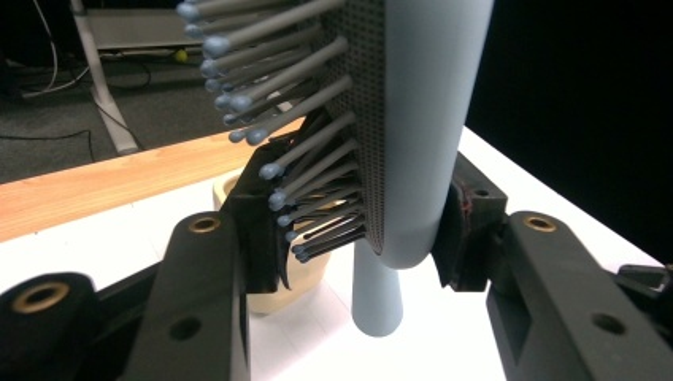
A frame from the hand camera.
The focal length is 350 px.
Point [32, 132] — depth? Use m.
1.294

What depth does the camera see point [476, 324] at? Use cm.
34.1

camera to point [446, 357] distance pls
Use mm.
310

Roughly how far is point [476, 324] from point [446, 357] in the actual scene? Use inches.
2.1

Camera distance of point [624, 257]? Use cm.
45.3

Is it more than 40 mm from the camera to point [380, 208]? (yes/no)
Yes

